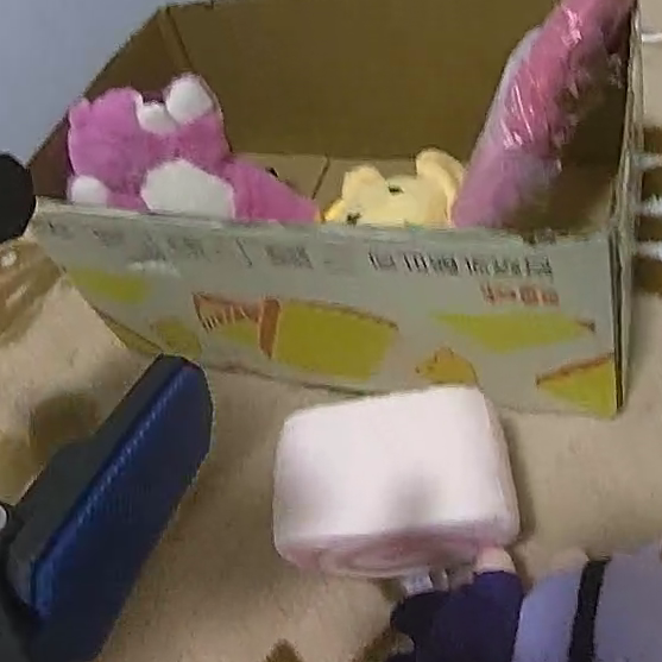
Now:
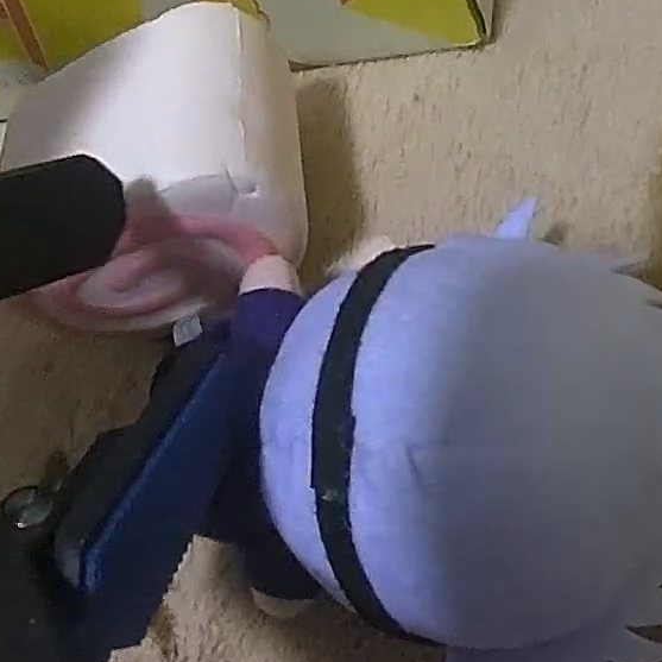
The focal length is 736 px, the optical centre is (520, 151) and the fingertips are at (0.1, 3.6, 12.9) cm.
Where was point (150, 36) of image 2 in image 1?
[427, 406]
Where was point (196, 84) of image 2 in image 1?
[468, 453]
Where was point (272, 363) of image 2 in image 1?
[518, 616]
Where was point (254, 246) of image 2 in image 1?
[486, 545]
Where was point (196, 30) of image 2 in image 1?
[464, 412]
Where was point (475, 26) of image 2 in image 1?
[616, 408]
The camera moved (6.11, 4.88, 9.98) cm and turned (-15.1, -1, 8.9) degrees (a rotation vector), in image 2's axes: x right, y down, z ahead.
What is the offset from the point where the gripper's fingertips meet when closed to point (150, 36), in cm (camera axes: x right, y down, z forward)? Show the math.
Match in image 1: (427, 406)
Lens distortion: too large to triangulate
Estimated depth ≈ 14.2 cm
Right of the camera ≈ -7.9 cm
Down from the camera ≈ -2.5 cm
Offset = (right, down, depth) - fingertips = (-7.9, -2.5, 14.2) - (0.1, 3.6, 12.9) = (-8.0, -6.1, 1.3) cm
Would closing now pinch that exact spot? no
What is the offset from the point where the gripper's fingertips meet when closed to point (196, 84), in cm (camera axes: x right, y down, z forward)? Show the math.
Match in image 1: (468, 453)
Lens distortion: too large to triangulate
Estimated depth ≈ 13.4 cm
Right of the camera ≈ -6.4 cm
Down from the camera ≈ -1.3 cm
Offset = (right, down, depth) - fingertips = (-6.4, -1.3, 13.4) - (0.1, 3.6, 12.9) = (-6.5, -4.9, 0.5) cm
Would closing now pinch that exact spot? no
